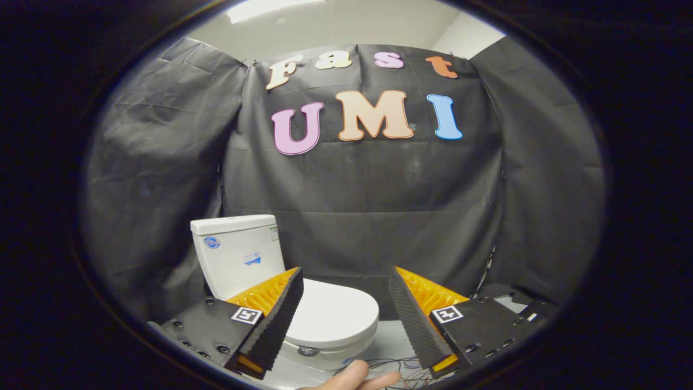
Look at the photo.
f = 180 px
Query: How far is the spot at pixel [325, 98] from me, looking through this camera? Answer in a sentence.
Result: I'd estimate 74.0 cm.
Query: Is the spot at pixel [356, 123] less than 100 cm away from where the picture was taken?
Result: yes
Query: the spot at pixel [338, 266] further from lens than the spot at pixel [208, 266]
Result: yes
Query: Please determine how far apart the spot at pixel [338, 266] and the spot at pixel [488, 288] are. Tell me briefly.
Result: About 96.3 cm apart.
